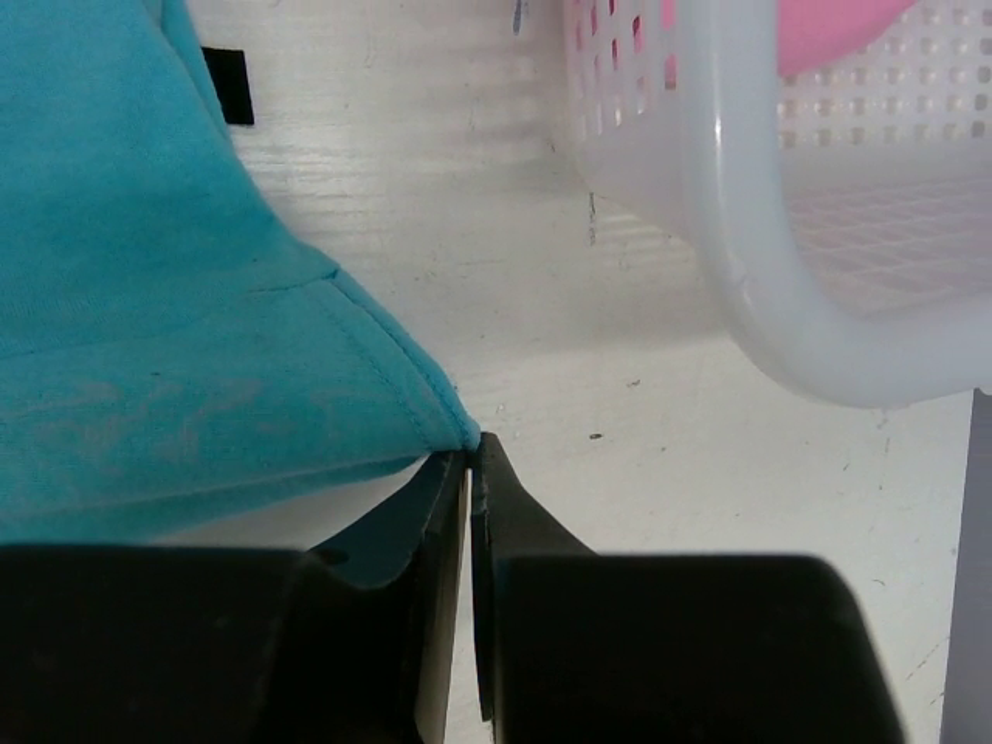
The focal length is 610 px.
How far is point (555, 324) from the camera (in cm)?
18.5
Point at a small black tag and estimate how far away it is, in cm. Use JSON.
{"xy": [225, 62], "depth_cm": 14.1}
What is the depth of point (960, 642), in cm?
30.3
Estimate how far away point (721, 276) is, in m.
0.077
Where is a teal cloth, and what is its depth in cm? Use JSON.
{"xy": [197, 371], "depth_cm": 14.5}
